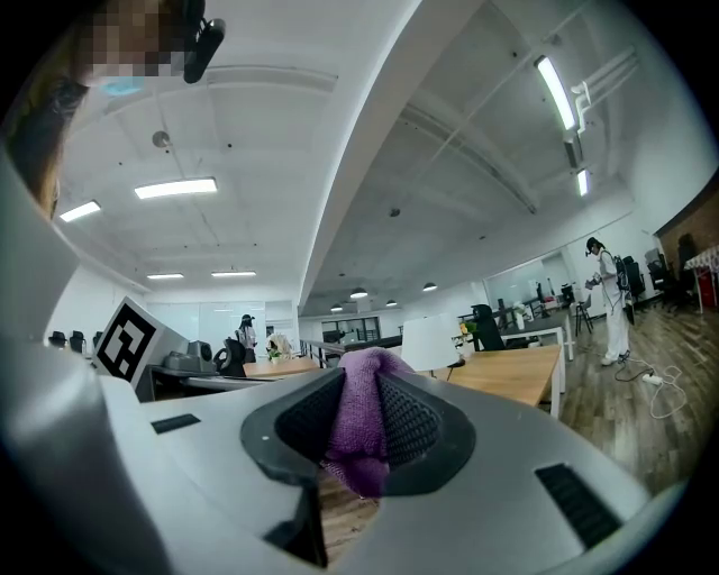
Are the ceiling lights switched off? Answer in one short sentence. No, the ceiling lights are on.
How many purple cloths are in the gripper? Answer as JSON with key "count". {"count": 1}
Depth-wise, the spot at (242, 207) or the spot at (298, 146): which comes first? the spot at (298, 146)
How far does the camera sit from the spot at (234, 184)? 7.9 ft
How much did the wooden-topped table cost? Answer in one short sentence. I can't tell the table's price from the photo.
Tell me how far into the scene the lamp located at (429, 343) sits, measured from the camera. 1.7 ft
